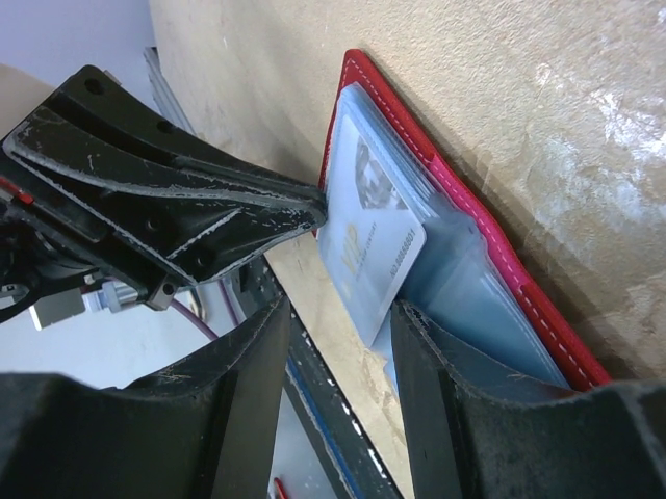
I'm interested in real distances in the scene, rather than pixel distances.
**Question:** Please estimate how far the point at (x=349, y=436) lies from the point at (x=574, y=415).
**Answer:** approx. 10 inches

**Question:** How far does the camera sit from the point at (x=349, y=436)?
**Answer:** approx. 11 inches

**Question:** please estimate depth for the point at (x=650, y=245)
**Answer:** approx. 3 inches

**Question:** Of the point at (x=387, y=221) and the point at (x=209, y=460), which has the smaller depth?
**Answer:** the point at (x=209, y=460)

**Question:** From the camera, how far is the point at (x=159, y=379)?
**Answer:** approx. 3 inches

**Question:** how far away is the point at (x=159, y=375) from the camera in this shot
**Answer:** approx. 3 inches

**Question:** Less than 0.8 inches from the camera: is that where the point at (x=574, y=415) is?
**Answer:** nope

